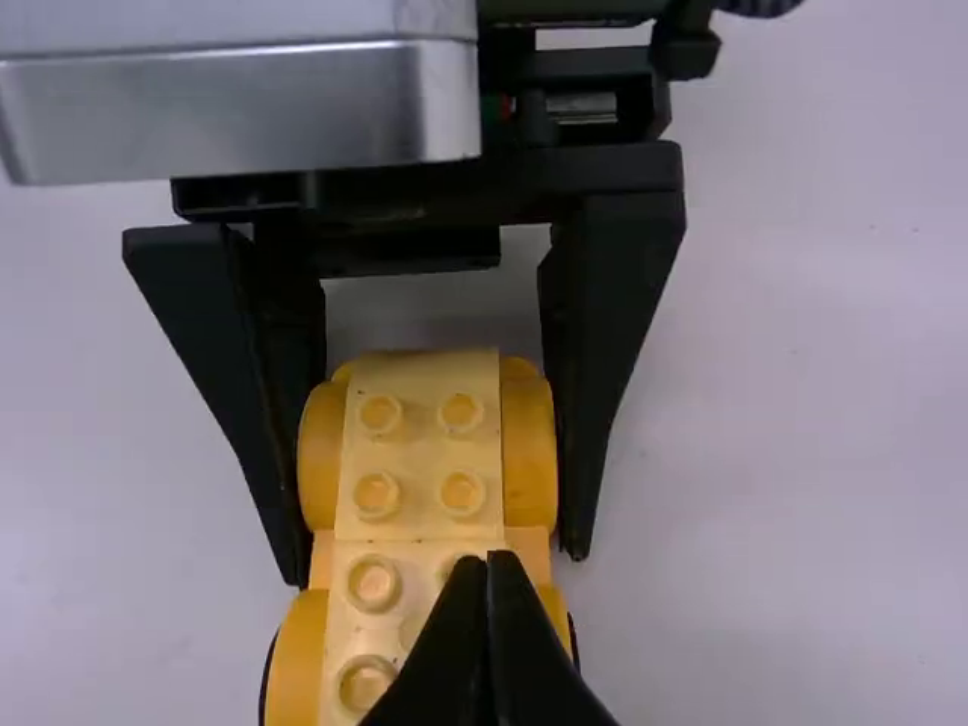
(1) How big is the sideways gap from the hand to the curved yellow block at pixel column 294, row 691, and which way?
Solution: Estimate: 3.3 cm left.
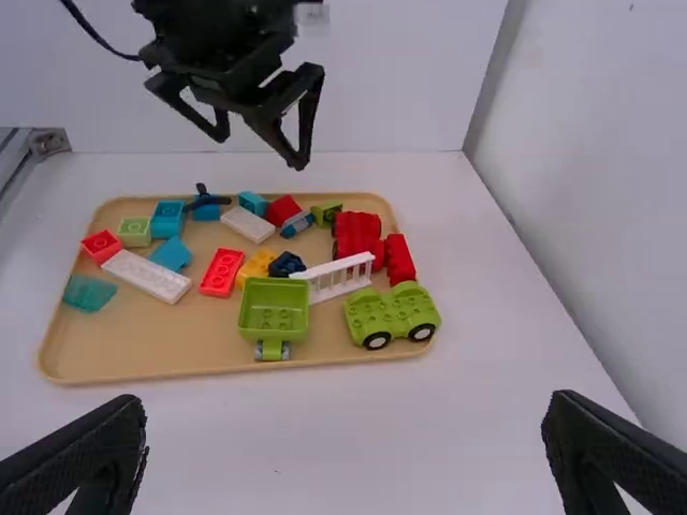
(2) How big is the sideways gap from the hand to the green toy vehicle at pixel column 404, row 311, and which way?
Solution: Estimate: 5.9 cm right.
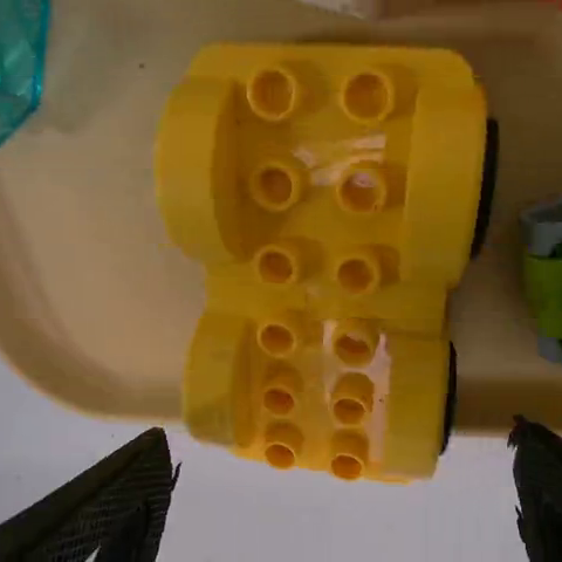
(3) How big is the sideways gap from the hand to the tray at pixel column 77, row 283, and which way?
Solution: Estimate: 7.8 cm left.
